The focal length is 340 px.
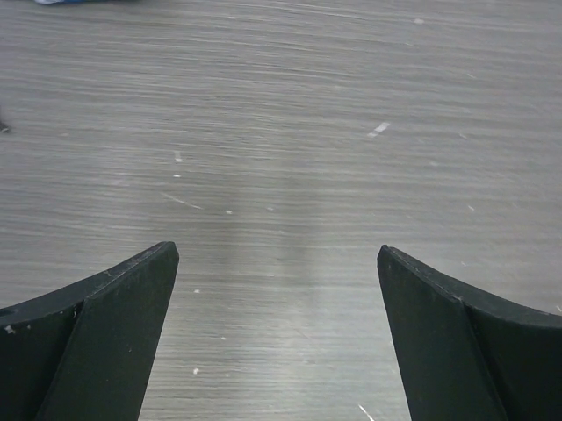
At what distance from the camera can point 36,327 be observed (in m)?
0.06

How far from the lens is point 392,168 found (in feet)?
1.04

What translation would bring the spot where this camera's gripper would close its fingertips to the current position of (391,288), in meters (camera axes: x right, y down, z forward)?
(0.045, 0.013, -0.017)

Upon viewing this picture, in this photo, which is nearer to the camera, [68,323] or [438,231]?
[68,323]

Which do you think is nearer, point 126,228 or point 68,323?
point 68,323

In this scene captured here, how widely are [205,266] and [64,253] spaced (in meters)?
0.12

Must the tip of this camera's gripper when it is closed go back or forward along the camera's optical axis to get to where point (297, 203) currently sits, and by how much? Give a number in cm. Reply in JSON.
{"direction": "forward", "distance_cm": 15.7}

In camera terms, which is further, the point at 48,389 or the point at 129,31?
the point at 129,31

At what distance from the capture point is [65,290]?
91 mm

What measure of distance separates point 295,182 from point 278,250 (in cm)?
6.2

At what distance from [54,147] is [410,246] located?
326 mm

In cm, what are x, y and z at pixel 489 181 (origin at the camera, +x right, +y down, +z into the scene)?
(19.8, -2.8, 32.4)

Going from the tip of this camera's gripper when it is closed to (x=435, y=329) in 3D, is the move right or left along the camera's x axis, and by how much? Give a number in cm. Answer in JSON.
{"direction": "right", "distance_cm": 4.5}

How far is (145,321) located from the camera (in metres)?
0.11

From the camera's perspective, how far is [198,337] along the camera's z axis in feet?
0.94

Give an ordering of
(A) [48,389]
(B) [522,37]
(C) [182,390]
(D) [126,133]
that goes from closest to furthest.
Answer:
(A) [48,389]
(C) [182,390]
(D) [126,133]
(B) [522,37]

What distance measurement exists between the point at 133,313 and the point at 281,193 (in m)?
0.21

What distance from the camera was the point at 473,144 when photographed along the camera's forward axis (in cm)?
32.7

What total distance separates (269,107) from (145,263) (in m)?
0.23

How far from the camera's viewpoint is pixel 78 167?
295mm

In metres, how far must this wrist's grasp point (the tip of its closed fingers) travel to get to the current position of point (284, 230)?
0.15

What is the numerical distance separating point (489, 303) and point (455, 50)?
0.34 m

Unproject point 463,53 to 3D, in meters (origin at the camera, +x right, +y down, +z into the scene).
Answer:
(0.181, -0.157, 0.339)

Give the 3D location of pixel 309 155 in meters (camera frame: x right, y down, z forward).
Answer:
(0.026, -0.051, 0.313)

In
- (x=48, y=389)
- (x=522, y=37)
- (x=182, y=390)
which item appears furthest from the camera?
(x=522, y=37)

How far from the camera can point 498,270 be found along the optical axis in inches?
12.34

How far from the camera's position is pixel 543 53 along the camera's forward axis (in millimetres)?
346
